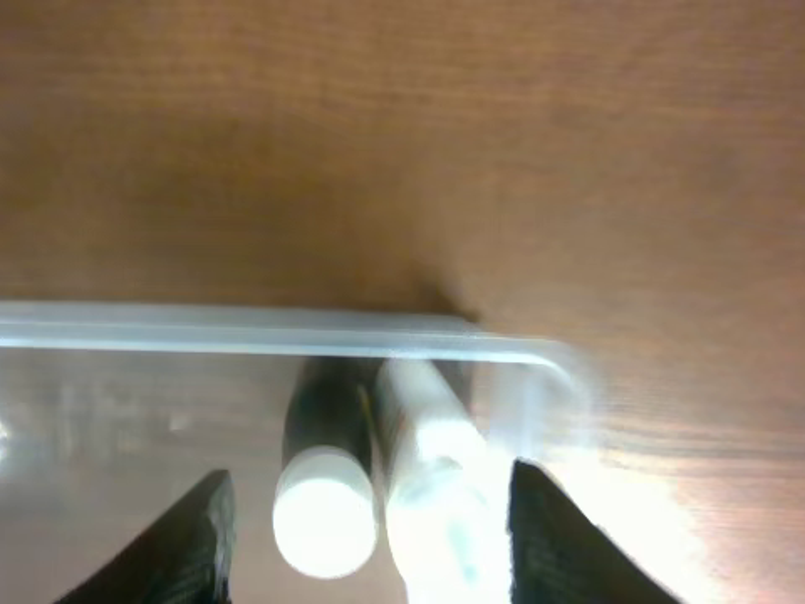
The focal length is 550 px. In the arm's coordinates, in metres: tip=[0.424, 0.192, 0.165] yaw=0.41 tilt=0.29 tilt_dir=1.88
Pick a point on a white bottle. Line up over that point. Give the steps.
White bottle: at (446, 519)
Spot straight below the gripper: (342, 323)
Gap right in the picture: about 0.029 m
Gap up in the picture: about -0.036 m
Picture right, in the arm's axes = (cos(yaw), sin(yaw)) = (cos(0.41), sin(0.41)) = (0.917, 0.399)
Picture up, in the arm's axes = (-sin(yaw), cos(yaw)) = (-0.399, 0.917)
Move = gap right * picture right + gap up * picture up = 0.029 * (0.917, 0.399) + (-0.036) * (-0.399, 0.917) = (0.041, -0.021) m
Target = tip + move = (0.424, 0.192) + (0.041, -0.021) = (0.465, 0.171) m
Distance to move = sqrt(0.041^2 + (-0.021)^2) = 0.046 m
Already lined up (within 0.02 m)? 0.046 >= 0.02, so no
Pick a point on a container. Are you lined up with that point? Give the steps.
Container: at (96, 401)
Spot straight below the gripper: (342, 323)
Gap right in the picture: about -0.123 m
Gap up in the picture: about -0.039 m
Picture right, in the arm's axes = (cos(yaw), sin(yaw)) = (cos(0.41), sin(0.41)) = (0.917, 0.399)
Picture up, in the arm's axes = (-sin(yaw), cos(yaw)) = (-0.399, 0.917)
Move = gap right * picture right + gap up * picture up = -0.123 * (0.917, 0.399) + (-0.039) * (-0.399, 0.917) = (-0.097, -0.085) m
Target = tip + move = (0.424, 0.192) + (-0.097, -0.085) = (0.327, 0.107) m
Distance to move = sqrt((-0.097)^2 + (-0.085)^2) = 0.129 m
Lined up (within 0.02 m)? 0.129 >= 0.02, so no
